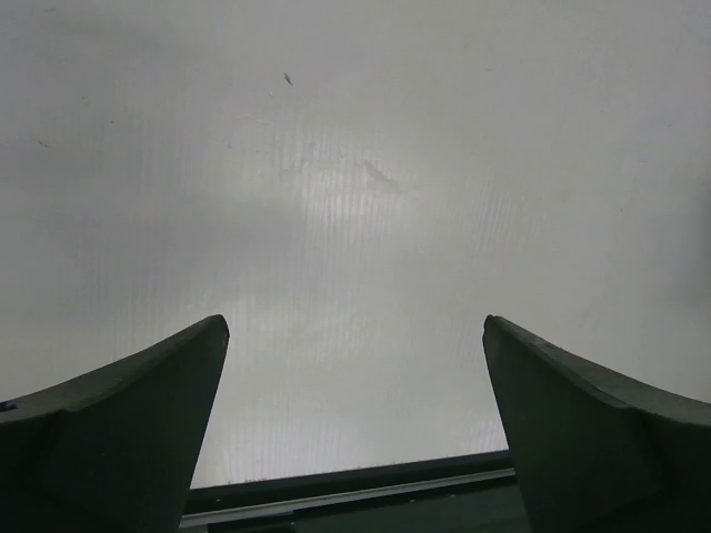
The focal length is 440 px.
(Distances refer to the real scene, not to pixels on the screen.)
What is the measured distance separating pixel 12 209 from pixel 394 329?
0.772 feet

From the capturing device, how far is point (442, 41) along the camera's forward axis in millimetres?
271

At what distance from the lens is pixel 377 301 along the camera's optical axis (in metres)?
0.305

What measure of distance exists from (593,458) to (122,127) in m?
0.246

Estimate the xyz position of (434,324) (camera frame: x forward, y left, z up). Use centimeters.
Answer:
(32.8, -5.8, -3.9)

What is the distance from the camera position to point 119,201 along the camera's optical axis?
23.3cm

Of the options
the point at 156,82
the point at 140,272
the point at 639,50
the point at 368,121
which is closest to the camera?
the point at 156,82

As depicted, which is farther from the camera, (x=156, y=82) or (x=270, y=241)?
(x=270, y=241)

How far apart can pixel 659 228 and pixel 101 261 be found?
43.9cm

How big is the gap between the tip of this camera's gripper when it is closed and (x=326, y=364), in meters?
0.163

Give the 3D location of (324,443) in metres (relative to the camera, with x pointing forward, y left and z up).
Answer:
(0.322, 0.025, -0.126)

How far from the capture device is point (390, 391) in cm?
33.0

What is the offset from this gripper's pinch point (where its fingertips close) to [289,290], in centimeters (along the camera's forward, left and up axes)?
(13.1, 4.2, 0.6)

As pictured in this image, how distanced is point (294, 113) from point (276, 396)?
7.23 inches

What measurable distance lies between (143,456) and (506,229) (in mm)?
291

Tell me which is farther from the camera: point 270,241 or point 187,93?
point 270,241

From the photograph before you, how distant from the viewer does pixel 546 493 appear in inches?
3.94

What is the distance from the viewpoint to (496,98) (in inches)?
11.59

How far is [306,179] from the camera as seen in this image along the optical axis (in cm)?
26.4

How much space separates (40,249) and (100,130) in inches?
2.76

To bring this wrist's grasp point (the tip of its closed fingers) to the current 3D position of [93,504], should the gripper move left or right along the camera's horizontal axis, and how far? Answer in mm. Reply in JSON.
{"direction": "left", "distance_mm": 45}

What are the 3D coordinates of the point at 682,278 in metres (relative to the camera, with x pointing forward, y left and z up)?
(0.417, -0.314, -0.005)

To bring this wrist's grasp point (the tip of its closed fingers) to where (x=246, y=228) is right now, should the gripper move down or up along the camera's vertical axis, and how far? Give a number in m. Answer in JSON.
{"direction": "up", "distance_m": 0.044}

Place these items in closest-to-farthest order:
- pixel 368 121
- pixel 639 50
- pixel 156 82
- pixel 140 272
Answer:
pixel 156 82 < pixel 140 272 < pixel 368 121 < pixel 639 50

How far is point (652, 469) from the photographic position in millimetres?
64

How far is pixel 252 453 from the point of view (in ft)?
0.995

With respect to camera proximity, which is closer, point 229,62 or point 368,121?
point 229,62
